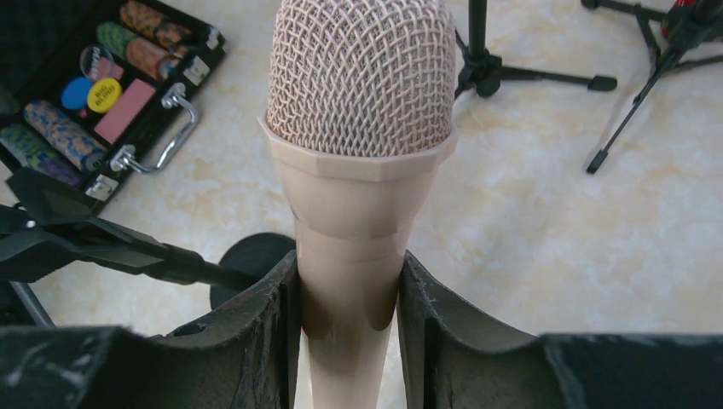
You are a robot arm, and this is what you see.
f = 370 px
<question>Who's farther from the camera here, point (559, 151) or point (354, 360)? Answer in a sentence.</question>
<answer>Between point (559, 151) and point (354, 360), the more distant from the lens is point (559, 151).</answer>
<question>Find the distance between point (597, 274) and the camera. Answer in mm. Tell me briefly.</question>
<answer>Along the camera's viewing axis, point (597, 274) is 297mm out.</answer>
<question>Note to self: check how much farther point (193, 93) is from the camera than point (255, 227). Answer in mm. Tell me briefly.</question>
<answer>The depth offset of point (193, 93) relative to point (255, 227) is 80mm.</answer>
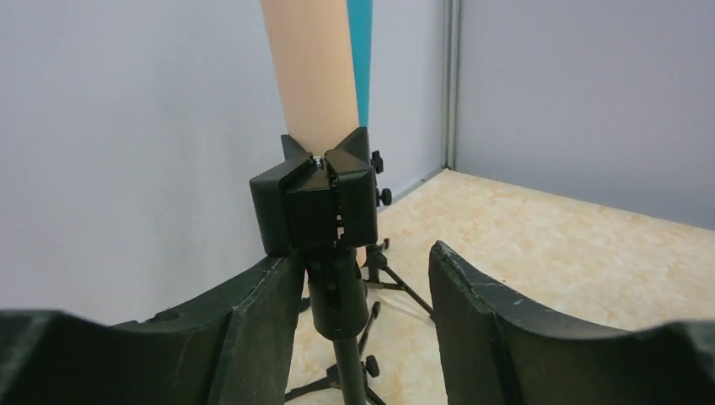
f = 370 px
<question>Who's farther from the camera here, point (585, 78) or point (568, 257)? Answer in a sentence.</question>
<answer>Between point (585, 78) and point (568, 257), the more distant from the lens is point (585, 78).</answer>
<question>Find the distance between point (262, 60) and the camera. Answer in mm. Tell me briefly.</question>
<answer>Along the camera's viewing axis, point (262, 60) is 490mm out.</answer>
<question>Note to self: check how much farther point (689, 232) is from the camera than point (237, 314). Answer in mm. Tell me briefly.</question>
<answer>The depth offset of point (689, 232) relative to point (237, 314) is 503mm.</answer>
